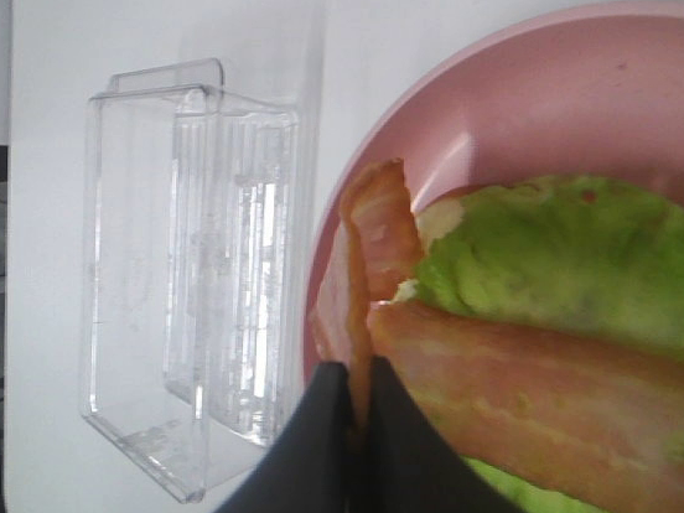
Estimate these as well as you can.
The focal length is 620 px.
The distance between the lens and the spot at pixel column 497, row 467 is 0.185 meters.
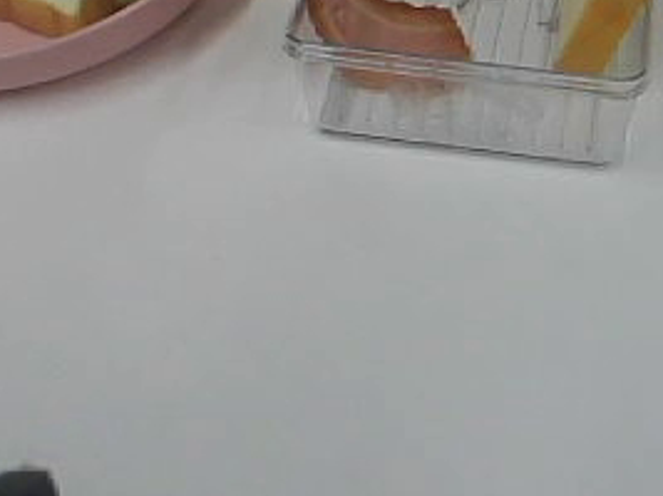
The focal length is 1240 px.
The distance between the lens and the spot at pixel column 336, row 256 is 0.447 meters.
